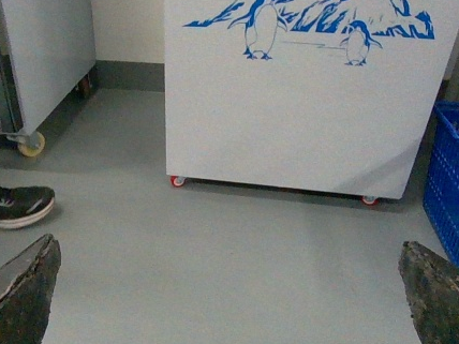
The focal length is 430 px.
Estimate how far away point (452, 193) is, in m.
0.808
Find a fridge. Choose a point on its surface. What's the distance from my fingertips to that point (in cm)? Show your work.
Where the fingertips would meet: pixel (228, 253), depth ≈ 10.2 cm
Fridge: pixel (315, 12), depth ≈ 74.5 cm
Ahead = object depth − fingertip depth = 74.5 − 10.2 = 64.3 cm
Right of the fingertips ≈ 21.0 cm
Down from the fingertips ≈ -28.6 cm
Distance = √(ahead² + right² + down²) = √(64.3² + 21.0² + (-28.6)²) = 73.4 cm
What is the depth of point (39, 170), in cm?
103.2
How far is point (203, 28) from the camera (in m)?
0.798
